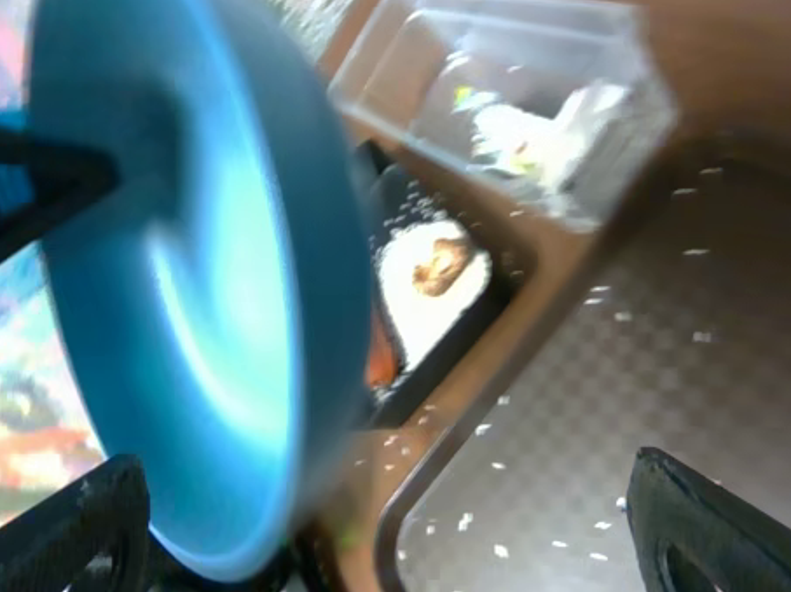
* **the large blue plate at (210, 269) horizontal side vs hand:** left
* **the large blue plate distance along gripper axis:** 152 mm
